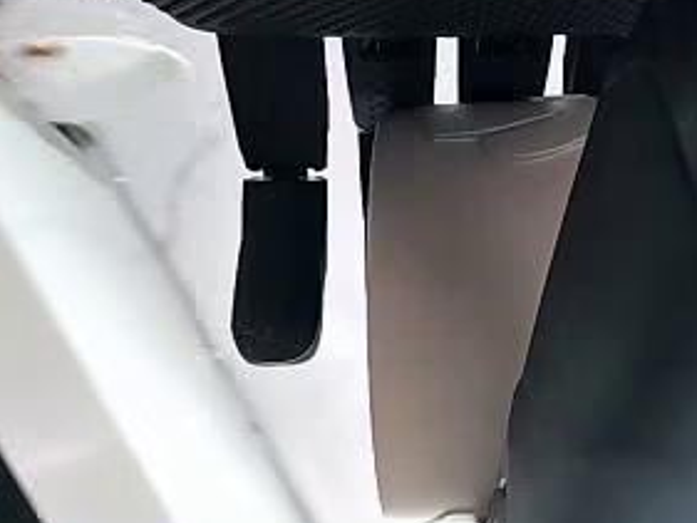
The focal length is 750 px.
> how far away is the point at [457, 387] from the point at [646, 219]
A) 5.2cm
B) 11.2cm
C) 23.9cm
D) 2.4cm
A
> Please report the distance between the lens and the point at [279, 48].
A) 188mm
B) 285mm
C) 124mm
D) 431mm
C
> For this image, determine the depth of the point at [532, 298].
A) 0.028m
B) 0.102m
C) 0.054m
B
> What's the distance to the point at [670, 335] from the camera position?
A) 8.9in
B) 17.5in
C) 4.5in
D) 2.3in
D
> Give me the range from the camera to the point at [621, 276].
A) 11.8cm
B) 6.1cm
B
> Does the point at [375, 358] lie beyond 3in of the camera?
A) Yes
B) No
A
